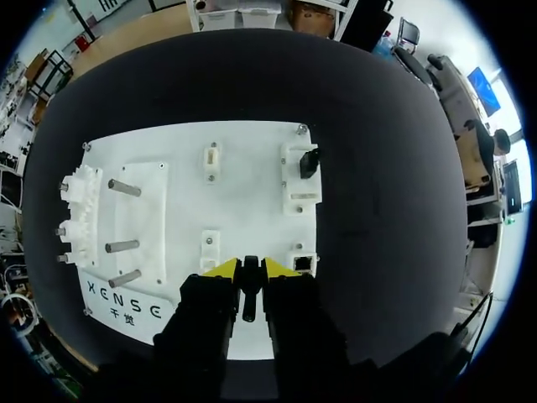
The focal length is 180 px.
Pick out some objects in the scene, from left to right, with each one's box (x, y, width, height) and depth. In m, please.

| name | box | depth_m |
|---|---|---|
| white mounting board | [79, 121, 237, 238] | 0.156 |
| metal rod | [105, 240, 34, 14] | 0.094 |
| metal rod | [108, 270, 34, 19] | 0.108 |
| metal rod | [108, 179, 33, 17] | 0.103 |
| white plastic bracket | [200, 230, 20, 44] | 0.142 |
| white plastic socket block | [204, 143, 17, 41] | 0.148 |
| white plastic socket block | [280, 143, 42, 73] | 0.138 |
| white plastic socket block | [287, 250, 30, 27] | 0.133 |
| black plug | [300, 148, 20, 32] | 0.115 |

